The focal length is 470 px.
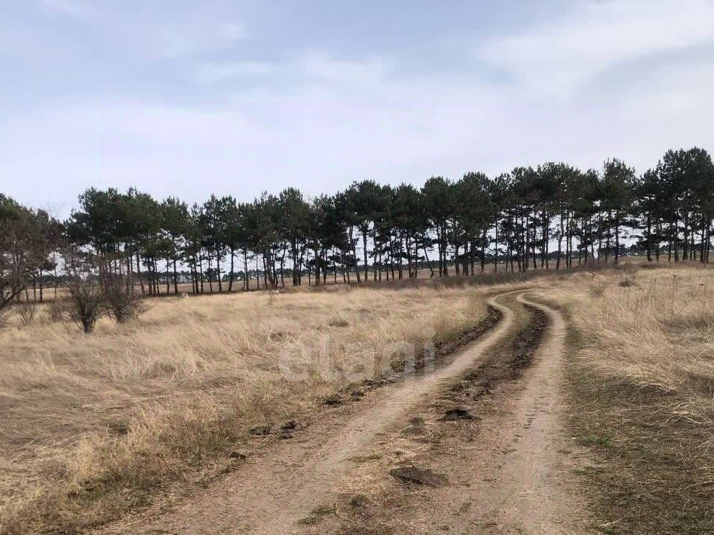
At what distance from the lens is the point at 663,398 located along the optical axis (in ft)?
20.1

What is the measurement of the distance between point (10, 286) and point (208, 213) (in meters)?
43.8

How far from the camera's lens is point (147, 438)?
531 centimetres

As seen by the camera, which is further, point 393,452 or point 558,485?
point 393,452

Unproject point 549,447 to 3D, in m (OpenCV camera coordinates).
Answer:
(1.98, 1.85, 4.87)

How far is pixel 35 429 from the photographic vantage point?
19.1ft

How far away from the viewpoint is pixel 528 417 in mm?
5940

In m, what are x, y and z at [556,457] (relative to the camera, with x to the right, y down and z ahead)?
(1.94, 1.84, 4.60)

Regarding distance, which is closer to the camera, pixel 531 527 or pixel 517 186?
pixel 531 527

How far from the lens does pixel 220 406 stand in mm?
6685

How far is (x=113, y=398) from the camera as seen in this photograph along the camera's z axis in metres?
7.22

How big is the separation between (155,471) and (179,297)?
44.9 meters

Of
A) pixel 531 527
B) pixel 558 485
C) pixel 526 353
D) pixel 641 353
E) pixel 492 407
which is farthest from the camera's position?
pixel 526 353

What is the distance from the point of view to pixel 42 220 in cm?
1855

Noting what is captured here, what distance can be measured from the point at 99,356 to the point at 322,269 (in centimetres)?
5100

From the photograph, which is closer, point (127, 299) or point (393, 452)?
point (393, 452)

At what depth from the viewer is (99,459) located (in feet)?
15.9

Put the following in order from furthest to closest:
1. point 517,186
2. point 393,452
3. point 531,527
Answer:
1. point 517,186
2. point 393,452
3. point 531,527

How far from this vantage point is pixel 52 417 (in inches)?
248

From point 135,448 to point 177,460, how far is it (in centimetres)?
53

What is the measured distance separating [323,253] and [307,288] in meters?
13.4

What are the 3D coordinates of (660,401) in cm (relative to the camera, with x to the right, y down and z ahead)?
(389, 171, 607)

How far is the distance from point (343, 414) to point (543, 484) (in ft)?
10.1
